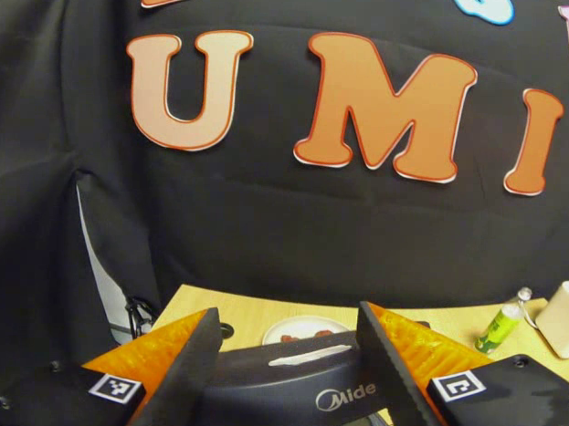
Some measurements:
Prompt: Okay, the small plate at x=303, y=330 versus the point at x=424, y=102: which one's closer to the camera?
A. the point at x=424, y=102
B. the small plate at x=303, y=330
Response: A

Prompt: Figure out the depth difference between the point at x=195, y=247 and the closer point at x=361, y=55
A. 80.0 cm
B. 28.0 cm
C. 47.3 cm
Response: B

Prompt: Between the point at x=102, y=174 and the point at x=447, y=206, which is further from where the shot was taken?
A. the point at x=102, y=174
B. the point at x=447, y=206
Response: A

